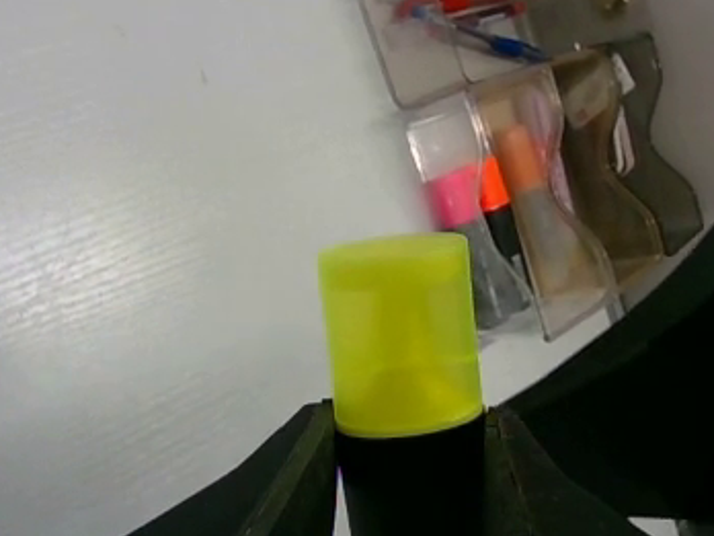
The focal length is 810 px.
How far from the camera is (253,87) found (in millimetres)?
450

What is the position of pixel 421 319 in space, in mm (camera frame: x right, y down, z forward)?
(11, 9, 134)

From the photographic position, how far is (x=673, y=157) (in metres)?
0.637

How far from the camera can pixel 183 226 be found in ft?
1.352

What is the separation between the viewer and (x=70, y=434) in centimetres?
36.2

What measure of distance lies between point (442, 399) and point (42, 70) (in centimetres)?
30.9

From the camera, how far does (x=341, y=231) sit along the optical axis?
0.474m

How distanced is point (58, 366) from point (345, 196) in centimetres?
19.0

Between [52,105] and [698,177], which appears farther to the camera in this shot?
[698,177]

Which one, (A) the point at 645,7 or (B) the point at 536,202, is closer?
(B) the point at 536,202

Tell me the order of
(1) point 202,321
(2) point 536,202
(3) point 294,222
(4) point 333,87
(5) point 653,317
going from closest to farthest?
(5) point 653,317
(1) point 202,321
(3) point 294,222
(4) point 333,87
(2) point 536,202

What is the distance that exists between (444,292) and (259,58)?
0.349m

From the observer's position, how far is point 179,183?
414 millimetres

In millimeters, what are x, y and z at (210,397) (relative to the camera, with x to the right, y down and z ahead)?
(-72, 65, 406)

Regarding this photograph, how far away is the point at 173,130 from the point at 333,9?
140mm

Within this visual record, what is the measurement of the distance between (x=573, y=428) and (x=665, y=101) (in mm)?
517

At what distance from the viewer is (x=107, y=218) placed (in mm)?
388

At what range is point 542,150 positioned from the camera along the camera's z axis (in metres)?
0.568

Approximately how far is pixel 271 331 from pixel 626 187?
306mm

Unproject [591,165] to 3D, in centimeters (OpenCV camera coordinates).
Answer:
(17.7, -7.7, 59.7)

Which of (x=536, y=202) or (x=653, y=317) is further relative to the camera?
(x=536, y=202)

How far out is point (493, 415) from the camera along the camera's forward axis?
0.133 m

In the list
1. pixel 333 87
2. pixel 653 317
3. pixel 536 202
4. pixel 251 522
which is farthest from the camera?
pixel 536 202
